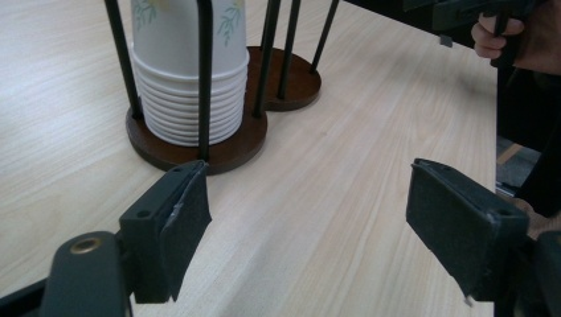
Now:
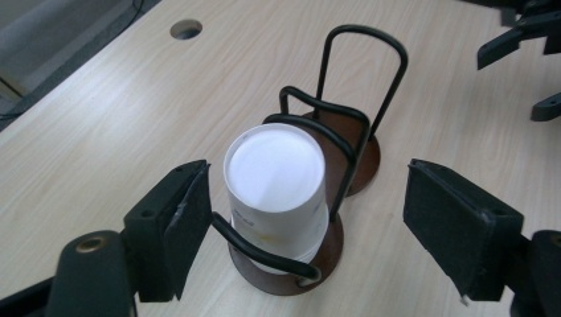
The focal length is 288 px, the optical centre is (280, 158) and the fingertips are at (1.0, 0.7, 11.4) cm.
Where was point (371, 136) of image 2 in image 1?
[312, 70]
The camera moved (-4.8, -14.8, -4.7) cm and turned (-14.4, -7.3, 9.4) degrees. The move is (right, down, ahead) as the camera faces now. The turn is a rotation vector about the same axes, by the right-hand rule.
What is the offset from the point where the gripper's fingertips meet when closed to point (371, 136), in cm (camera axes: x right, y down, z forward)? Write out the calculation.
Match in image 1: (312, 70)
Lens distortion: small
Without the rotation = (312, 70) rotated by (14.4, 7.3, -9.4) degrees = (333, -29)
Disparity in y = -29 - 136 = -165 px
Pixels from centre = -29 - 158 = -187 px
Depth = (focal length * move down - pixels from centre * move ahead) / disparity = (288 * (-14.8) - (-187) * (-4.7)) / (-165) = (-4262.4 - 878.9) / (-165) = -5141.3 / (-165) = 31.2 cm
Right of the camera = (x - centre x) * depth / focal length = (371 - 280) * 31.2 / 288 = 9.9 cm
Down from the camera = (y - centre y) * depth / focal length = (136 - 158) * 31.2 / 288 = -2.4 cm
Offset = (right, down, depth) - fingertips = (9.9, -2.4, 31.2) - (1.0, 0.7, 11.4) = (8.9, -3.1, 19.8) cm
Would the fingertips close on that exact spot? no
